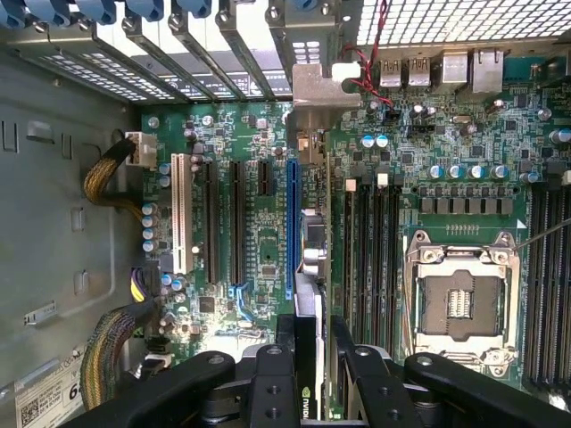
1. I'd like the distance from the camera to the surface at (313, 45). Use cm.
15.4
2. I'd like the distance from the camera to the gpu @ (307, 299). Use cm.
16.4
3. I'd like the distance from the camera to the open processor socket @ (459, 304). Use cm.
24.3
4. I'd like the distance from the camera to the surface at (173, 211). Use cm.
24.8
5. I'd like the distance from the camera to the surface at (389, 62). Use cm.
22.1
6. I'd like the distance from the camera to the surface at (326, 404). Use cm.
15.6
